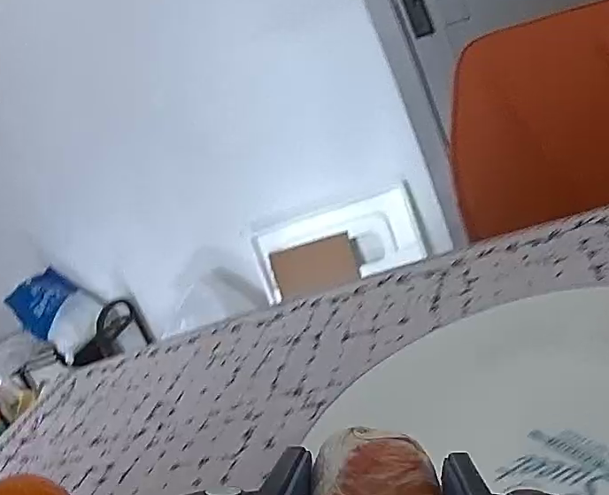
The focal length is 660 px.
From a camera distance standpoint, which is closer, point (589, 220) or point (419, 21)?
point (589, 220)

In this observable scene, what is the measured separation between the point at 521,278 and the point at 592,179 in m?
0.348

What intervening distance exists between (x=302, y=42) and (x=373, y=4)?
8.33 inches

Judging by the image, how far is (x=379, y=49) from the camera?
5.388ft

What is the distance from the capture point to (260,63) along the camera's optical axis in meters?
1.727

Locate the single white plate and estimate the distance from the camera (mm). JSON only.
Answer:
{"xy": [584, 377], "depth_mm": 278}

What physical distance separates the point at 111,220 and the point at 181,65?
53.5 cm

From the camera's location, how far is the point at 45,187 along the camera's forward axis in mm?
2006

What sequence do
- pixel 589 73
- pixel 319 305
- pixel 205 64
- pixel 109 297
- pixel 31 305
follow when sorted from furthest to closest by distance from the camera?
pixel 109 297 > pixel 31 305 > pixel 205 64 > pixel 589 73 > pixel 319 305

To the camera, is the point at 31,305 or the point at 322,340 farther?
the point at 31,305

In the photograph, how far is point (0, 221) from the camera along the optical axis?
2.087 meters

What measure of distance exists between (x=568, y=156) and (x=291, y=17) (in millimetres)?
1138

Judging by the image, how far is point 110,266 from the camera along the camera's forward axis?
205.2 centimetres

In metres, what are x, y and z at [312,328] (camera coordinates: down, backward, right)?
(0.060, -0.493, 0.006)

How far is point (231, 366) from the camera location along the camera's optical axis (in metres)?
0.491

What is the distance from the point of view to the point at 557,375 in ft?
0.943

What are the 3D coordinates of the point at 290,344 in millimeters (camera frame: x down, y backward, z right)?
(71, -486, -10)

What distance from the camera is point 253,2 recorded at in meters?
1.674
